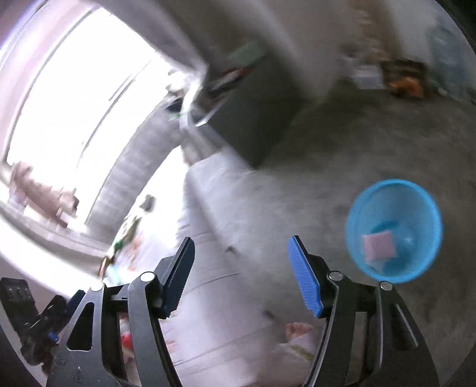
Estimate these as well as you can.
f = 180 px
Looking through the camera, the spot at pixel [224, 224] is about 93.8 centimeters away.
Between the spot at pixel [155, 319] and the spot at pixel [174, 125], the one more in the foreground is the spot at pixel [155, 319].
Measured from the camera, the farther of the spot at pixel [239, 249] and the spot at pixel [125, 60] is the spot at pixel [125, 60].
By my estimate, the spot at pixel [248, 184] is 98.0 centimeters from the camera.
The spot at pixel [280, 137] is at a depth of 102.0 centimeters.
